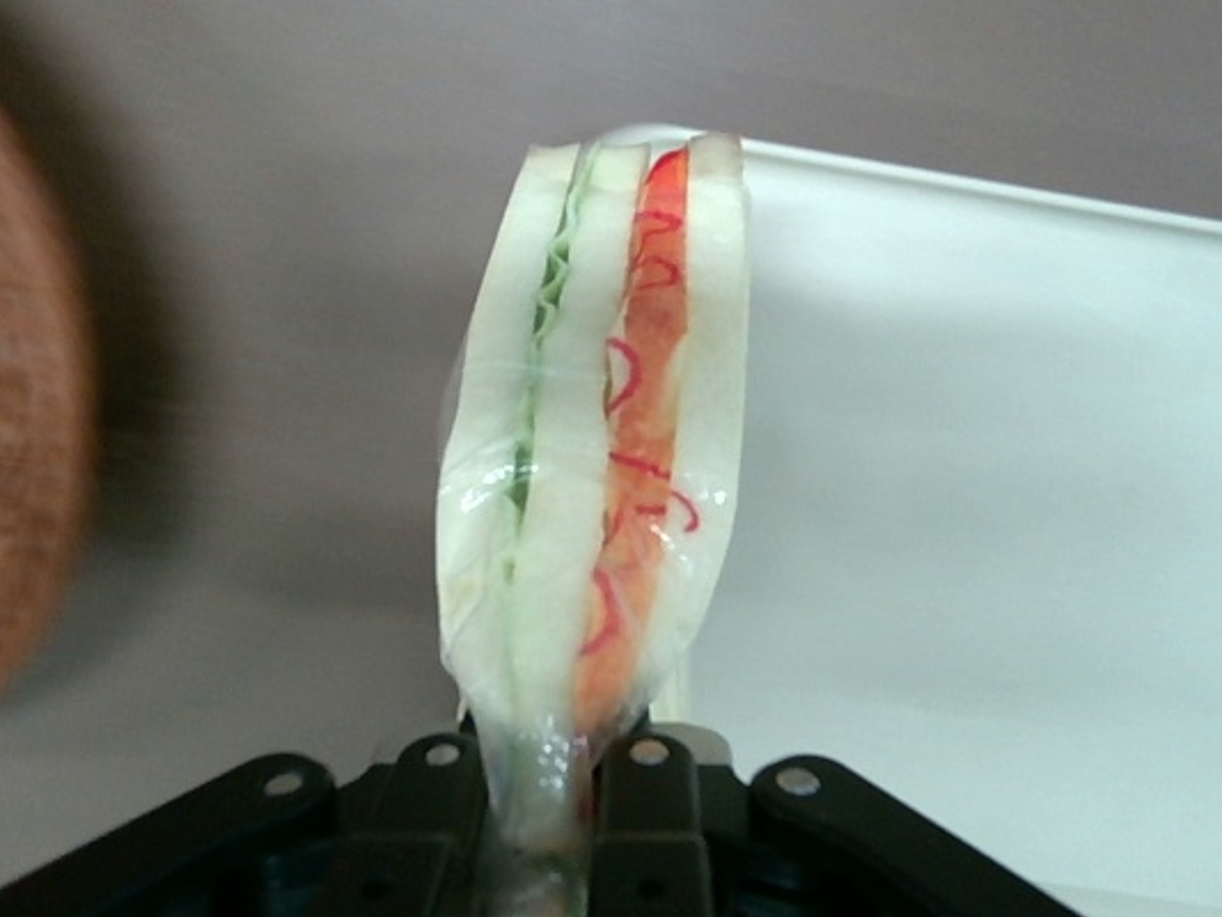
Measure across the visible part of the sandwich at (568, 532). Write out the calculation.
Actual span ≈ 4.8 cm
Edge pixels: (437, 521), (727, 546)
Span in pixels = √((727 - 437)² + (546 - 521)²) = 291 px
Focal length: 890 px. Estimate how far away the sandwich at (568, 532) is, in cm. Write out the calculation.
Depth = focal length × actual span / span in pixels = 890 × 4.8 / 291 = 14.7 cm
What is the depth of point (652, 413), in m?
0.154
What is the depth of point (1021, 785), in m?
0.319
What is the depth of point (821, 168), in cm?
26.3
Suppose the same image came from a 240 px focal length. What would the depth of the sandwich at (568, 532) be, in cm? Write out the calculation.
Depth = focal length × actual span / span in pixels = 240 × 4.8 / 291 = 4.0 cm
